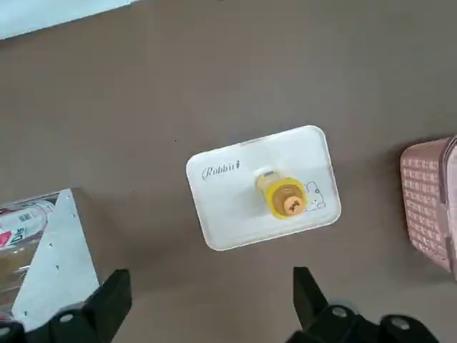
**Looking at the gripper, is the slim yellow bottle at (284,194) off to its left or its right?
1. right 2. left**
1

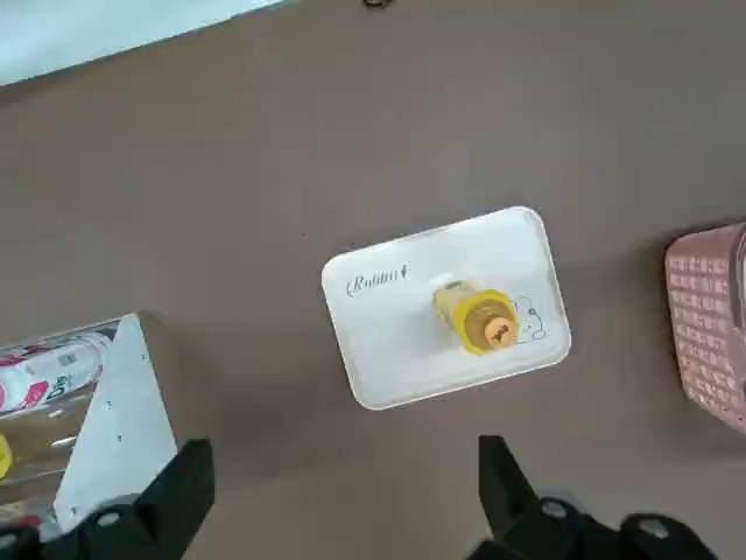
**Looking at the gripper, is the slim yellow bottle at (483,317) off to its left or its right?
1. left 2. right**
2

